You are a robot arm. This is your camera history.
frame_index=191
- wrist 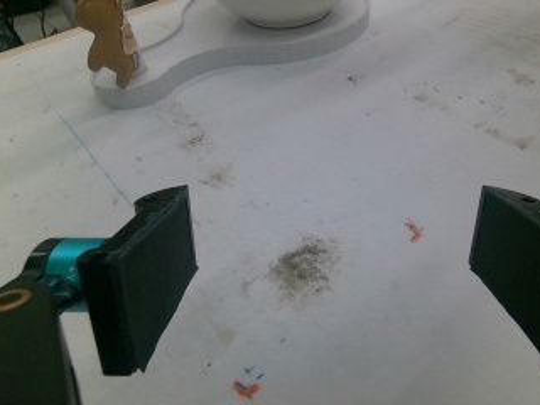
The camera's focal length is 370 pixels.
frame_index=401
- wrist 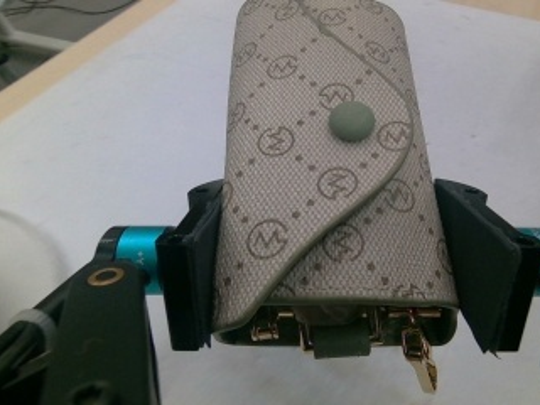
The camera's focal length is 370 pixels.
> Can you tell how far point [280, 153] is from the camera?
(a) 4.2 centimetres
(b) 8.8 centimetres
b
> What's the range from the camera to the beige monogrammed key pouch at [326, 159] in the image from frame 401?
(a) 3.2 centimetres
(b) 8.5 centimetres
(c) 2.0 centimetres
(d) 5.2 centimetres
b
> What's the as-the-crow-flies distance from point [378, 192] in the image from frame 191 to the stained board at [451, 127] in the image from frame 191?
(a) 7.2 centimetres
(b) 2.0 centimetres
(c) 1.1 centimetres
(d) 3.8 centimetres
a
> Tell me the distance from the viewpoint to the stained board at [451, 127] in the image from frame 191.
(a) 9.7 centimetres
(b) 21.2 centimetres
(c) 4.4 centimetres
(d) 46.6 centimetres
b
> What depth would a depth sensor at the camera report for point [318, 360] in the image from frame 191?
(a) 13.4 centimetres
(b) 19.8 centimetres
a
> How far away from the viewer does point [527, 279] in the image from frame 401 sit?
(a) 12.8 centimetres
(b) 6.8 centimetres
b
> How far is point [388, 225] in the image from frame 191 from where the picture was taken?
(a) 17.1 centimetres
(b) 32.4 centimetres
a
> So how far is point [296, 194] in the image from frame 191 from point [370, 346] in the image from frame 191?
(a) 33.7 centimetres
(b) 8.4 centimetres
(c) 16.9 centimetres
b
